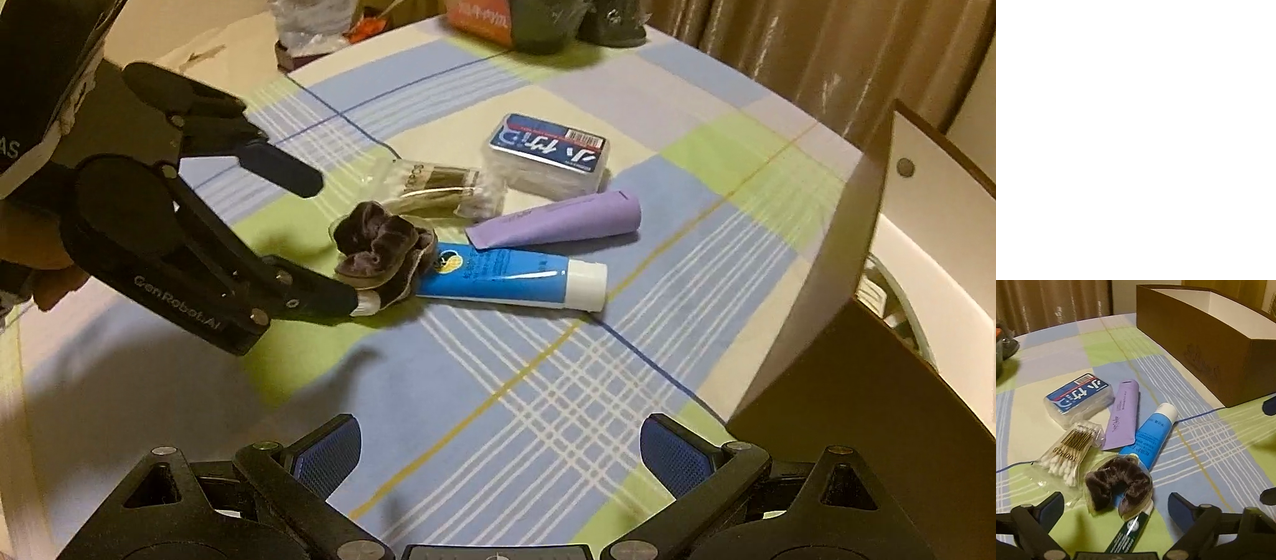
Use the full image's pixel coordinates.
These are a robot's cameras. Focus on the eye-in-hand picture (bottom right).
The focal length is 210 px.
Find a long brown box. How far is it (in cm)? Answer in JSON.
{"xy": [1219, 347], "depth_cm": 25.0}
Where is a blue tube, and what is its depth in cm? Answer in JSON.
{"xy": [1153, 432], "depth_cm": 23.0}
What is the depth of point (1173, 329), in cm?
33.7
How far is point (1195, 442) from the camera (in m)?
0.246
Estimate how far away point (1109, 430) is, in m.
0.250
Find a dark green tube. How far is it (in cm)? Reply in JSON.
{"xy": [1129, 535], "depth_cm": 16.7}
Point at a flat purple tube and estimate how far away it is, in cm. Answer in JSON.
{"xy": [1122, 417], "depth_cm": 24.9}
